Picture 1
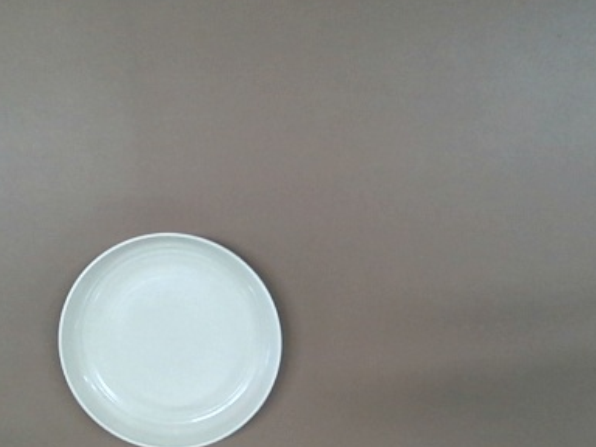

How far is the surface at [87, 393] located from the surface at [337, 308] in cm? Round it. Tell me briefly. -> ~24 cm
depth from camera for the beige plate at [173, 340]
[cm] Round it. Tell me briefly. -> About 54 cm from the camera.
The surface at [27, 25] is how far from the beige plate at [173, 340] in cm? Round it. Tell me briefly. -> About 31 cm apart.
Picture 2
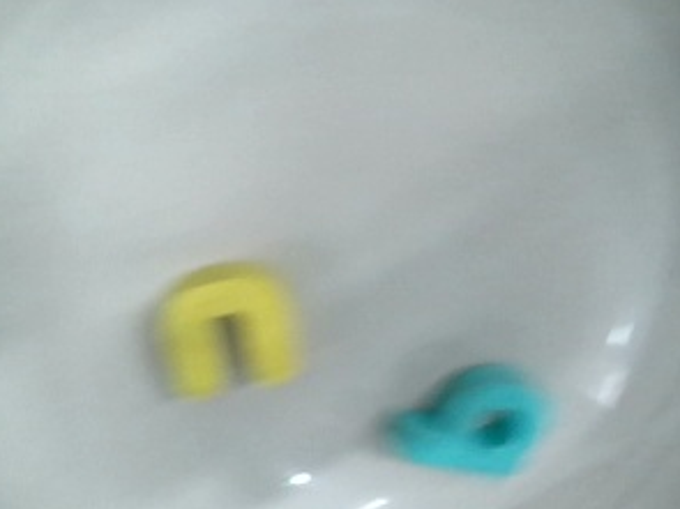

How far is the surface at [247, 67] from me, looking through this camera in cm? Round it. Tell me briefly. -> Roughly 16 cm from the viewpoint.
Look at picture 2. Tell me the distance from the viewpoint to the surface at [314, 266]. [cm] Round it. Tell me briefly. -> Estimated at 18 cm.
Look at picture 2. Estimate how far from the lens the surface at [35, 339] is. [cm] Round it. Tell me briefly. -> Depth: 17 cm.
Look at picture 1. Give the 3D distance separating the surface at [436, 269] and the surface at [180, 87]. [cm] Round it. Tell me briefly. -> Straight line: 28 cm.
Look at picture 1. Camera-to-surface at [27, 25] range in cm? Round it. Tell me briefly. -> Maybe 53 cm.
